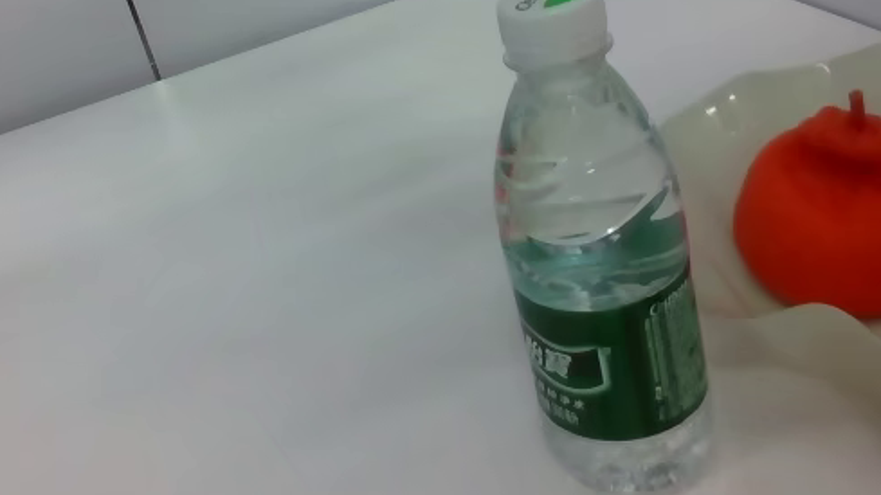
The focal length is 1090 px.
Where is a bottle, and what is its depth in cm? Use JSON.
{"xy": [591, 224], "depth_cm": 34.0}
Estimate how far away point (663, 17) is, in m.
0.750
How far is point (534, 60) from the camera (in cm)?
33.9
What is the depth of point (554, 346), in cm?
36.1
